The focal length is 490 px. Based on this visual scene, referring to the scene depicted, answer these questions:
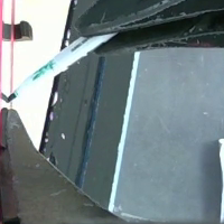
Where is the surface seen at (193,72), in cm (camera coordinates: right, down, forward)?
(10.8, -5.7, 71.7)

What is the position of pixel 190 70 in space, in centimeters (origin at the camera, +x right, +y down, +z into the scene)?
(10.2, -5.9, 70.8)

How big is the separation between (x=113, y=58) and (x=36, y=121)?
0.453 feet

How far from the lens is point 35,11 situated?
0.46 m

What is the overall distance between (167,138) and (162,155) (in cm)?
2.4

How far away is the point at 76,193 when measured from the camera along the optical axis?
0.289 ft

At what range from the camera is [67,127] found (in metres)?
0.50

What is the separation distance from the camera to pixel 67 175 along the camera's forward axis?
1.640 ft

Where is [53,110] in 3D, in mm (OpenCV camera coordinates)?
(-58, -1, 481)

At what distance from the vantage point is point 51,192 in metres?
0.09

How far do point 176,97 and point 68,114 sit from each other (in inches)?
8.60

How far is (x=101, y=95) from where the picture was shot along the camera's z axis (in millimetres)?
541

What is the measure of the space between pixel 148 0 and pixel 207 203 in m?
0.56

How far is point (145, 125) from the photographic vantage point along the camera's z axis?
0.62 meters

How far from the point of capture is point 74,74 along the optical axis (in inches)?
19.87

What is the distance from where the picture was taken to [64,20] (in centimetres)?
49.1
